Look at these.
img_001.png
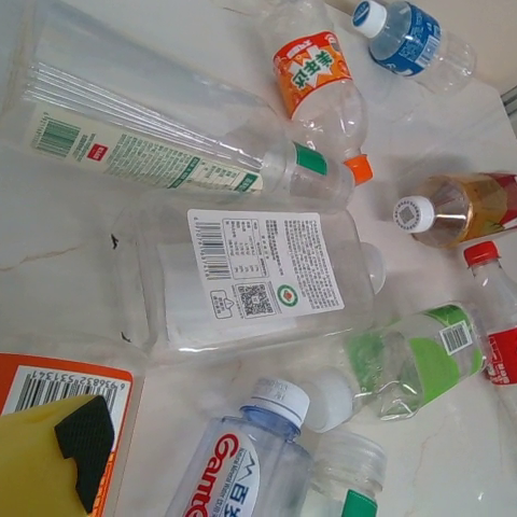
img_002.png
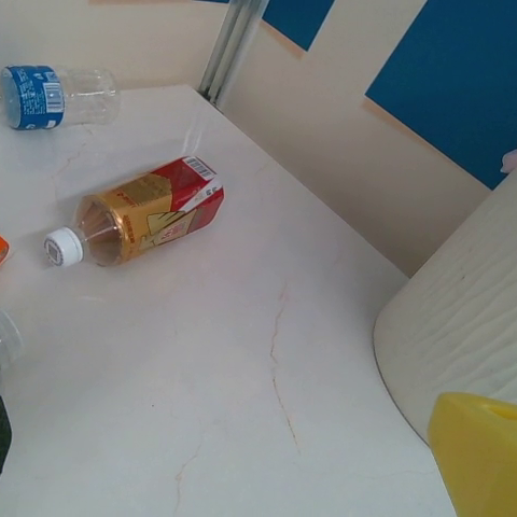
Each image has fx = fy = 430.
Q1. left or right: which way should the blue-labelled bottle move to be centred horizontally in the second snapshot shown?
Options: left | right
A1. right

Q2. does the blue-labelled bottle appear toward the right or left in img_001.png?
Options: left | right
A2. right

